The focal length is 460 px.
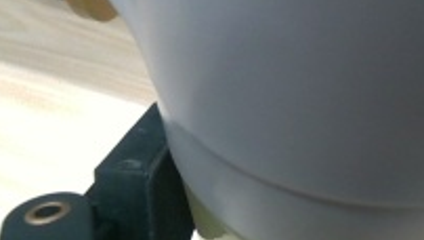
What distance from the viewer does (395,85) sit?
0.135 feet

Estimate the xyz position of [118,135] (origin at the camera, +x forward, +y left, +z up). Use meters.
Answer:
(0.268, 0.050, -0.008)

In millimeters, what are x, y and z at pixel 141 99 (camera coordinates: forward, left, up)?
(288, 41, 12)

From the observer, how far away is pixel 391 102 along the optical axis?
4.3 cm

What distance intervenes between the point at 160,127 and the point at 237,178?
30 millimetres

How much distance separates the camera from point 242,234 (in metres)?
0.071

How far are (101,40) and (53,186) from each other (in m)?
0.124

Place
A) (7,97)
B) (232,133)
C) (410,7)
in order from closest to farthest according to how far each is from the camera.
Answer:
(410,7) < (232,133) < (7,97)

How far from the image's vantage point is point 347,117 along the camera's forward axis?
46 millimetres

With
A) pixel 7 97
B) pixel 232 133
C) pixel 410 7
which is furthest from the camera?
pixel 7 97

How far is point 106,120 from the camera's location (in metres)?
0.276

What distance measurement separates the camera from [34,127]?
275 mm

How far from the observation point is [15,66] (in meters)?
0.316

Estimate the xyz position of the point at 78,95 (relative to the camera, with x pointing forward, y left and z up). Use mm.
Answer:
(293, 78, 15)

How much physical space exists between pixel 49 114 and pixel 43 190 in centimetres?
5.5

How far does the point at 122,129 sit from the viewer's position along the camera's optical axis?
0.271m

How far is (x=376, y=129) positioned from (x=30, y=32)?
0.335 metres

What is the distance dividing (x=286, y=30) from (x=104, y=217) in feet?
0.157

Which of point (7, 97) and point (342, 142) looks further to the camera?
point (7, 97)

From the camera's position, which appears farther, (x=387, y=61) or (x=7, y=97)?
(x=7, y=97)

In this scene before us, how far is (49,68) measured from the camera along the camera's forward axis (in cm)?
31.3

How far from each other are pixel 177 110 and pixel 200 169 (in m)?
0.010
